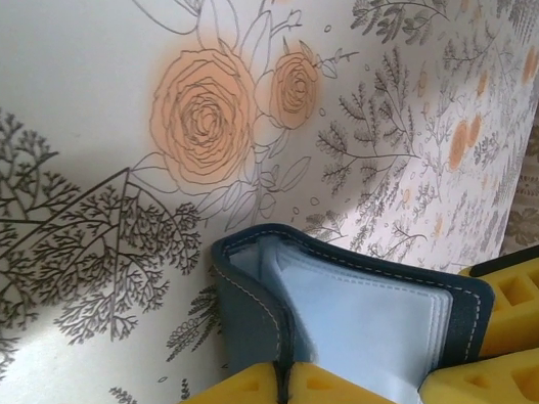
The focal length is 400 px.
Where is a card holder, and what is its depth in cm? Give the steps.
Location: (376, 321)
Endpoints: (218, 290), (478, 346)
Apparent size = √((478 - 218)² + (346 - 290)²) = 266 px
Real size ≈ 8.5 cm
Depth = focal length × real size / apparent size = 400 × 8.5 / 266 = 12.8 cm
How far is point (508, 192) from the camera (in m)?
0.560
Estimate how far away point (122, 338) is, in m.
0.113
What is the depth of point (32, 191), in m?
0.084
